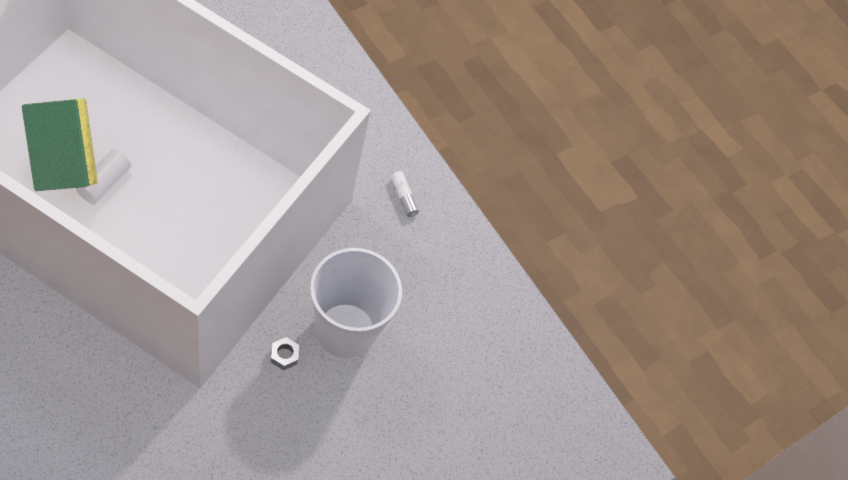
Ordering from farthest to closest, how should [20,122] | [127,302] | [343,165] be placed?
[20,122] → [343,165] → [127,302]

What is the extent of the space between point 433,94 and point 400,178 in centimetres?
123.3

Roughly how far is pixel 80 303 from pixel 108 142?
0.191 m

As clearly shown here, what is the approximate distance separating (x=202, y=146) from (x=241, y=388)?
27.5 cm

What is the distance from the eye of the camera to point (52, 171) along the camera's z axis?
1.094 metres

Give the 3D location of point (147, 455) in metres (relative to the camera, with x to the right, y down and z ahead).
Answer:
(-0.254, 0.198, 1.032)

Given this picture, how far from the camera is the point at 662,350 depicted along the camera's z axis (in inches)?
86.85

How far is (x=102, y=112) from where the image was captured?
1193mm

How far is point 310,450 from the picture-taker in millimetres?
1059

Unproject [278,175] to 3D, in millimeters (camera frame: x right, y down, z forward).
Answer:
(-155, -68, 1192)

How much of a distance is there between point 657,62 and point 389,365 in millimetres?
1635

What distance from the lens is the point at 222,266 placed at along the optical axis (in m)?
1.131

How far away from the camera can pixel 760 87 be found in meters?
2.568

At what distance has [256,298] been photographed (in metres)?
1.066

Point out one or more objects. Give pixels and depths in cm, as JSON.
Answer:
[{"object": "cup", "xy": [353, 300], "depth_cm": 112.5}, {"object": "sponge", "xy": [59, 144], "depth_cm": 108.9}]

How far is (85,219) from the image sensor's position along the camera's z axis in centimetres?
113.1

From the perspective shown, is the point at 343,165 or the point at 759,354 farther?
the point at 759,354

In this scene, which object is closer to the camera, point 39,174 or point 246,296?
point 246,296
